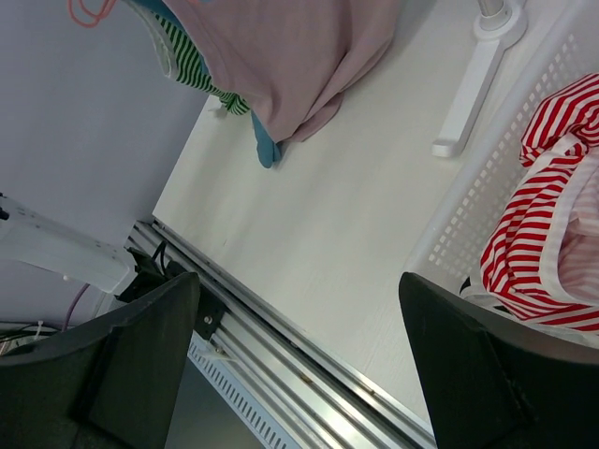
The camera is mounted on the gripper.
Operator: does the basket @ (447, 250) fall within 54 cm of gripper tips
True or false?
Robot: true
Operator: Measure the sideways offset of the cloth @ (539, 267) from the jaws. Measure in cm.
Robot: right by 17.8 cm
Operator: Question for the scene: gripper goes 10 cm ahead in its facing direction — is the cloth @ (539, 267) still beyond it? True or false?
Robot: false
